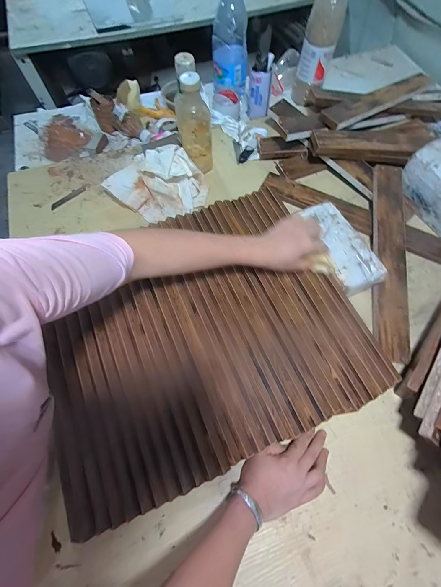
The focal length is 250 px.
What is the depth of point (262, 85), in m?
0.683
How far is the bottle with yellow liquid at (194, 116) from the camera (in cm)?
56.9
